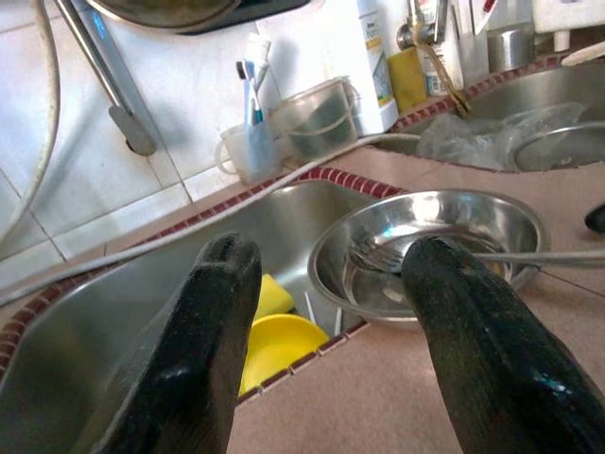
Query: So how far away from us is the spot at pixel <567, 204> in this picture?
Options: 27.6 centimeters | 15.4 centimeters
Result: 27.6 centimeters
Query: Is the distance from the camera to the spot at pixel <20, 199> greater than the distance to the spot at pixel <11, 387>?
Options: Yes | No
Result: Yes
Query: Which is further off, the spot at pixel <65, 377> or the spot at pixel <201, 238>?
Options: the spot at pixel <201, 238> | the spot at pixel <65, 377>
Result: the spot at pixel <201, 238>
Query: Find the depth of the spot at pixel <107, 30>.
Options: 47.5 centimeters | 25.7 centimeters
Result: 47.5 centimeters
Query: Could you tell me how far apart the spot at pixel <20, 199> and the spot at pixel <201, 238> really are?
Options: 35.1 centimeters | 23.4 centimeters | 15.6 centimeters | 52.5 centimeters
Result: 23.4 centimeters
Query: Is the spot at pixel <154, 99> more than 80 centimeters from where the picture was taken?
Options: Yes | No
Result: No
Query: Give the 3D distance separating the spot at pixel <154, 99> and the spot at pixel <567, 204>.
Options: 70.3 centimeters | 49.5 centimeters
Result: 49.5 centimeters
